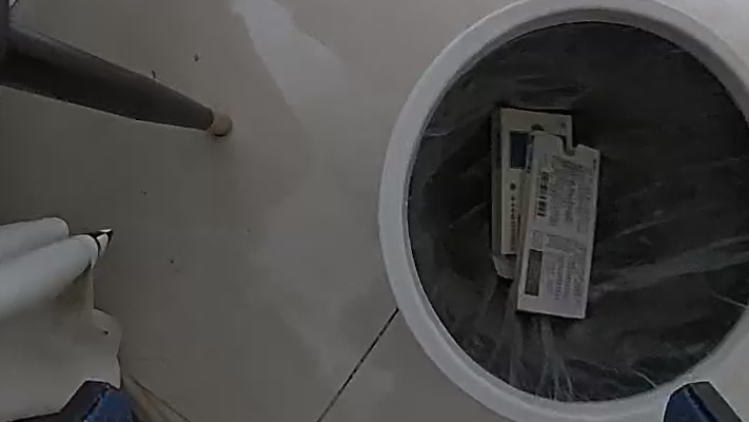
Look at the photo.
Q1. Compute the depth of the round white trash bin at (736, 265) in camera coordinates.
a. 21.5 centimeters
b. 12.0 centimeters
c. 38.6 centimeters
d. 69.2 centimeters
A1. c

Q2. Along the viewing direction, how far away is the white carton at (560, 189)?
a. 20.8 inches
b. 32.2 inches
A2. a

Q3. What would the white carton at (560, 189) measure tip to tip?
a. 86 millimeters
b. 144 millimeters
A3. b

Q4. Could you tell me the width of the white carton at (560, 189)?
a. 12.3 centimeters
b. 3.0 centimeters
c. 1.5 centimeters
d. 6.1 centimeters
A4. d

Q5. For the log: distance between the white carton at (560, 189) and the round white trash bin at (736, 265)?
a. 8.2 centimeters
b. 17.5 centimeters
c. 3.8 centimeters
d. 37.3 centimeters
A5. b

